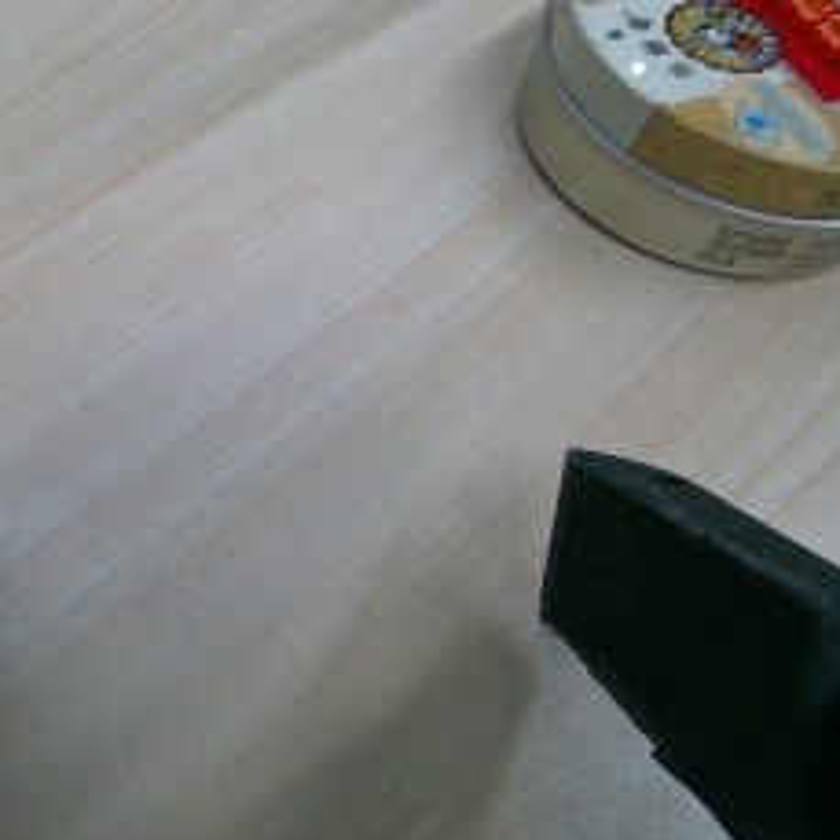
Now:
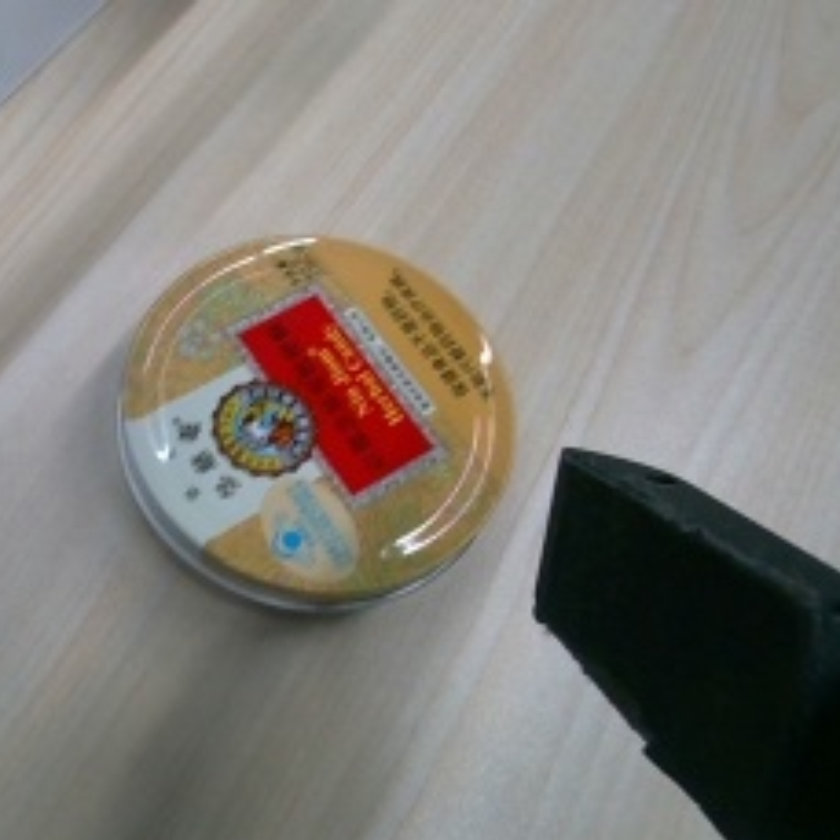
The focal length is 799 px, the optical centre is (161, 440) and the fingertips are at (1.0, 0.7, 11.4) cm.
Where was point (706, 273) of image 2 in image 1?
out of view
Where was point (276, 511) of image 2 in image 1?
[738, 98]
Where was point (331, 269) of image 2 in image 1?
out of view
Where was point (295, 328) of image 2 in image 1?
out of view
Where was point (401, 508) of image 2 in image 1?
out of view
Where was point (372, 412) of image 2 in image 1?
out of view
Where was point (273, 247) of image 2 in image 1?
out of view
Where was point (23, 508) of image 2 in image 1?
[403, 126]
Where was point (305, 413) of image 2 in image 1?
[769, 33]
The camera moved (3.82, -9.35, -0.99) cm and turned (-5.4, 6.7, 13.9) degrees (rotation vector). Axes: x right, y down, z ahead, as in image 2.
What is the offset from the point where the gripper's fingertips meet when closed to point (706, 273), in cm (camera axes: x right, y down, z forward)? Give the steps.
Same point in image 1: out of view, so can't triangulate
Estimated depth ≈ 18.2 cm
Right of the camera = (x − centre x) × depth / focal length = (706 − 161) × 18.2 / 799 = 12.4 cm
Down from the camera = (y − centre y) × depth / focal length = (273 − 440) × 18.2 / 799 = -3.8 cm
From the fingertips = (right, down, depth) − fingertips = (12.4, -3.8, 18.2) − (1.0, 0.7, 11.4) = (11.4, -4.5, 6.8) cm
Between the fingers? no
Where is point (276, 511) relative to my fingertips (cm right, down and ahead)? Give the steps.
Same point in image 1: (738, 98)
Lens distortion: small
With the camera's turn undone = (738, 98) rotated by (5.4, -6.7, -13.9) degrees = (529, -85)
Disparity in y = -85 − 511 = -596 px
Pixels from centre = -85 − 440 = -525 px
Depth = (focal length × move down − pixels from centre × move ahead) / disparity = (799 × (-9.35) − (-525) × (-0.99)) / (-596) = (-7470.65 − 519.75) / (-596) = -7990.4 / (-596) = 13.4 cm
Right of the camera = (x − centre x) × depth / focal length = (276 − 161) × 13.4 / 799 = 1.9 cm
Down from the camera = (y − centre y) × depth / focal length = (511 − 440) × 13.4 / 799 = 1.2 cm
From the fingertips = (right, down, depth) − fingertips = (1.9, 1.2, 13.4) − (1.0, 0.7, 11.4) = (0.9, 0.5, 2.0) cm
Between the fingers? no
